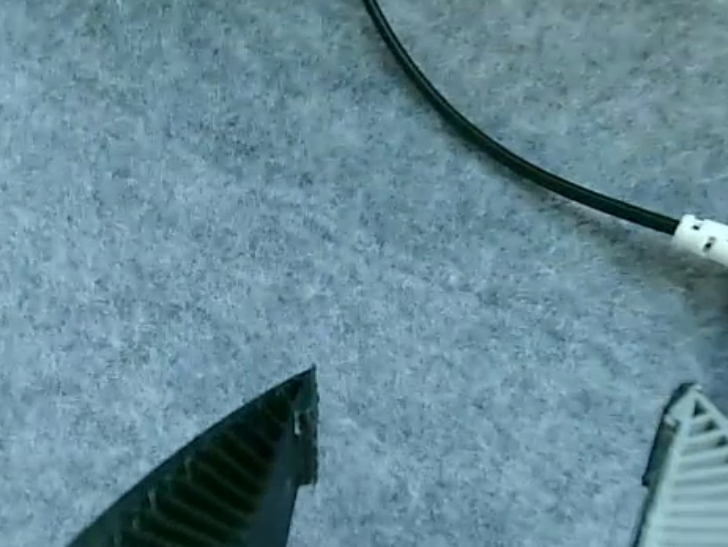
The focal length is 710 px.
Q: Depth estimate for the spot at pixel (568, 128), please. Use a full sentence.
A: From the viewpoint of this photo, the spot at pixel (568, 128) is 17.4 centimeters away.
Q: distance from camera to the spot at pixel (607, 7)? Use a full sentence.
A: Seen from the camera, the spot at pixel (607, 7) lies at a depth of 17.4 centimeters.
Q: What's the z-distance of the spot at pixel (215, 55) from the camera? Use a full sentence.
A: From where the picture was taken, the spot at pixel (215, 55) is about 19.6 centimeters away.
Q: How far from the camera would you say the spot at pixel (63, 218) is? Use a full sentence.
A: The camera is separated from the spot at pixel (63, 218) by 20.2 centimeters.
